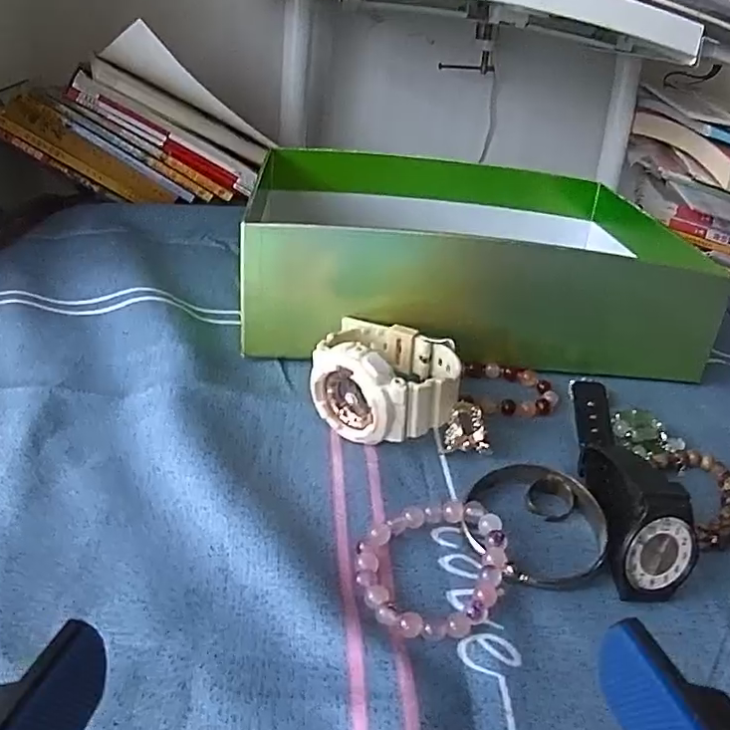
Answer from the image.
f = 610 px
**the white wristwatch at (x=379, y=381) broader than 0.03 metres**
Yes

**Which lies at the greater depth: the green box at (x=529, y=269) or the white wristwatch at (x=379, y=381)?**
The green box

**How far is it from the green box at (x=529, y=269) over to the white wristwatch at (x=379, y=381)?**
0.110 metres

